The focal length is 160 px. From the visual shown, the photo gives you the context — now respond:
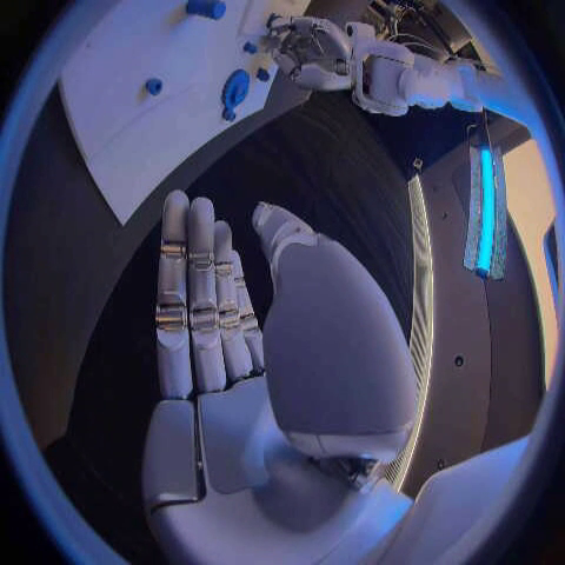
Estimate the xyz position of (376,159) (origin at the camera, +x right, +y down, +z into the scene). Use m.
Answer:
(1.156, -1.167, 1.456)

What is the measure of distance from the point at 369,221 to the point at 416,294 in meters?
0.85

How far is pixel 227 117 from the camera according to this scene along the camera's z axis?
22.3 cm

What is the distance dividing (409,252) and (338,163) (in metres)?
1.08

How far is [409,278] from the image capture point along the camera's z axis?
48.01 inches

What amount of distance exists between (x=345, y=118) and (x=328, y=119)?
1.509 ft

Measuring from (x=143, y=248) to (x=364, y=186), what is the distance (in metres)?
1.44

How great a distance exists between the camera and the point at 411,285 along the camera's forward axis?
1223mm

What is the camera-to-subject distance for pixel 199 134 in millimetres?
208

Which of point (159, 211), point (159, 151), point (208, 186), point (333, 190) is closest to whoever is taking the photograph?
point (159, 151)

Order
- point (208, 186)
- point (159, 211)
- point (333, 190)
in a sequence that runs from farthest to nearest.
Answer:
point (333, 190) → point (208, 186) → point (159, 211)

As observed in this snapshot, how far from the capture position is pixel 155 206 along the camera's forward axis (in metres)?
0.22

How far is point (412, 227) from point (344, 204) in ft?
4.72

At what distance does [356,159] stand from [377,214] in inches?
18.16

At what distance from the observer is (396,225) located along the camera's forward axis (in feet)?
4.22

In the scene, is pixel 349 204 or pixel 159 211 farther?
pixel 349 204

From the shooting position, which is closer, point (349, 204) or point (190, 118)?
point (190, 118)

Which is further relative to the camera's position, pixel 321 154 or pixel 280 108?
pixel 321 154

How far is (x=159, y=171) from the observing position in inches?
7.02

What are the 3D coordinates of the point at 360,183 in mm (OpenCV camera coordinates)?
(674, -652, 1102)

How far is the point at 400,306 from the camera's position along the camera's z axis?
3.459 ft

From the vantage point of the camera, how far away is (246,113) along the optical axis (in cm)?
28.2

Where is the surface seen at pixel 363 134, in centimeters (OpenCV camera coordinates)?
(106.1, -148.2, 149.4)
